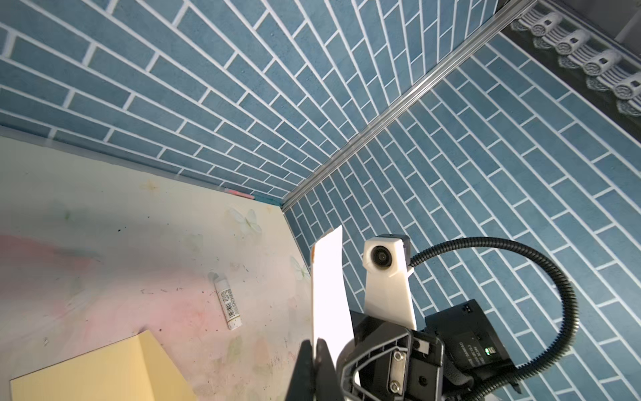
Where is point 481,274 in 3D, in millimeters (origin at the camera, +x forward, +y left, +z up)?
(597, -452, -136)

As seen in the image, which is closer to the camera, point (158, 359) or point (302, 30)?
point (158, 359)

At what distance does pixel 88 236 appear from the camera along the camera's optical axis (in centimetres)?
33.7

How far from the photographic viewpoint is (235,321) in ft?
1.408

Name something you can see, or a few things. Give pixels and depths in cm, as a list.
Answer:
- glue stick [228,301]: 44.0 cm

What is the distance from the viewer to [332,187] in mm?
838

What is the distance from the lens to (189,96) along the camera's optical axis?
0.427 m

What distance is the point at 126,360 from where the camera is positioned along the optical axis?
296 mm

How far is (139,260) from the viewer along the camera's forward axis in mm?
376

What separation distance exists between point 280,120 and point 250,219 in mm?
280

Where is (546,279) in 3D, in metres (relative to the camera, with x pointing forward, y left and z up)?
(0.535, -0.561, -0.133)

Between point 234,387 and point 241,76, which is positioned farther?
point 241,76

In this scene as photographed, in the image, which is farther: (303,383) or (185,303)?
(185,303)

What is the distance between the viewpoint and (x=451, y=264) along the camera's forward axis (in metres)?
0.632

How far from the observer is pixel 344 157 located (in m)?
0.805

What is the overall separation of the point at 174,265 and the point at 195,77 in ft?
1.056

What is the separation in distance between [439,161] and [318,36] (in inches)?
18.41

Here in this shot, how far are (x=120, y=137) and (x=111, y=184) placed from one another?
0.094 m
